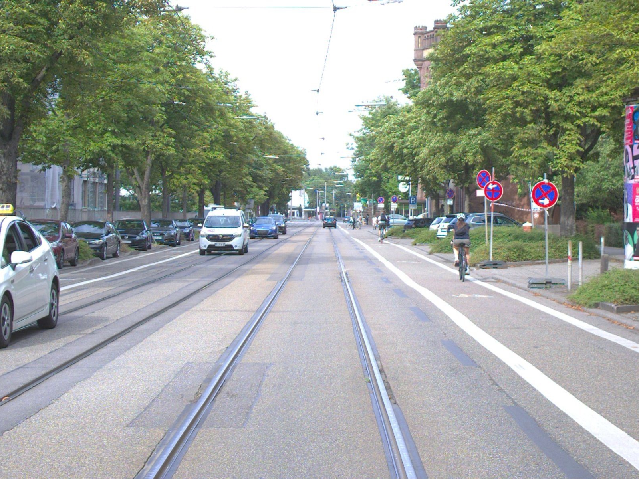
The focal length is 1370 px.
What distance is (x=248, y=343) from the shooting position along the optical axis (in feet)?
53.3

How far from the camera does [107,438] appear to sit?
30.2ft

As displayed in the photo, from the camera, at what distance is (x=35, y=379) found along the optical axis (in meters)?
12.5

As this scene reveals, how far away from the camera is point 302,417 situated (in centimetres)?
1027

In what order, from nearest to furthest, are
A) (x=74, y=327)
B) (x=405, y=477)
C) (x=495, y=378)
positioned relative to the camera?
(x=405, y=477), (x=495, y=378), (x=74, y=327)

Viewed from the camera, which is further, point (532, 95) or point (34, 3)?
point (532, 95)

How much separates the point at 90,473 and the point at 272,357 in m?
6.58

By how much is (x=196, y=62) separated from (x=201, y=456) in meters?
57.7

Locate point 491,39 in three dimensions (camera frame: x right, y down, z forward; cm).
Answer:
(548, -633, 4354)

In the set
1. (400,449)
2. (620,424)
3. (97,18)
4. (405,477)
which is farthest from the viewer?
(97,18)

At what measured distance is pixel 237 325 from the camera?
729 inches

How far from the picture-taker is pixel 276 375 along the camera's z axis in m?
13.0

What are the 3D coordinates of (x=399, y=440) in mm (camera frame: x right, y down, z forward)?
(544, 1366, 9359)

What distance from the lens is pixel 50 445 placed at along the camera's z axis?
888cm

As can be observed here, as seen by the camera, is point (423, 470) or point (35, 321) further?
point (35, 321)

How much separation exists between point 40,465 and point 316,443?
1.87 metres

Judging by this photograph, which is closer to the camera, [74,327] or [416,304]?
[74,327]

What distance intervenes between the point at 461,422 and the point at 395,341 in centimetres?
656

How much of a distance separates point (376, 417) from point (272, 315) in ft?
34.0

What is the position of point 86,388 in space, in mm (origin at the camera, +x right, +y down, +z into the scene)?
(-2010, 1280, 11800)

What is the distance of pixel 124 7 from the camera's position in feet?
129

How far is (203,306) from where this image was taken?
22707mm

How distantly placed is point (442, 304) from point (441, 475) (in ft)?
51.9
